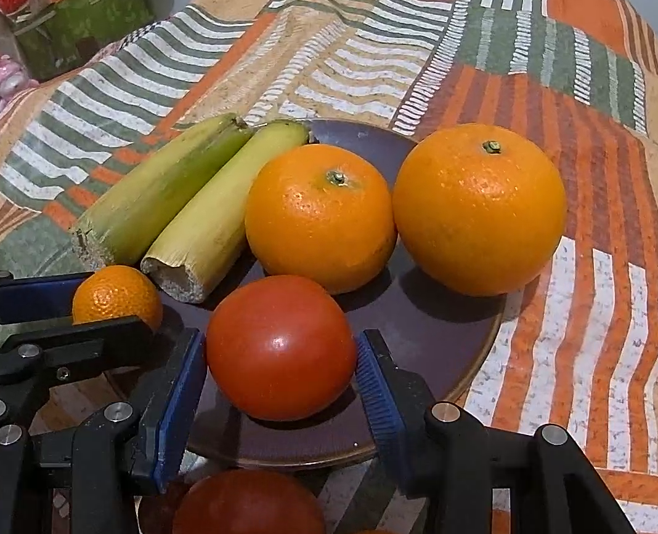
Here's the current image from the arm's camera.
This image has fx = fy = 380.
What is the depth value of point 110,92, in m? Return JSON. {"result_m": 0.281}
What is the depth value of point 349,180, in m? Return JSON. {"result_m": 0.140}
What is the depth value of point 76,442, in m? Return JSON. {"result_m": 0.059}
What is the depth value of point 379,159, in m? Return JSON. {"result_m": 0.198}
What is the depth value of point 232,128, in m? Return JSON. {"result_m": 0.189}
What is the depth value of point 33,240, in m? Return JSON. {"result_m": 0.189}
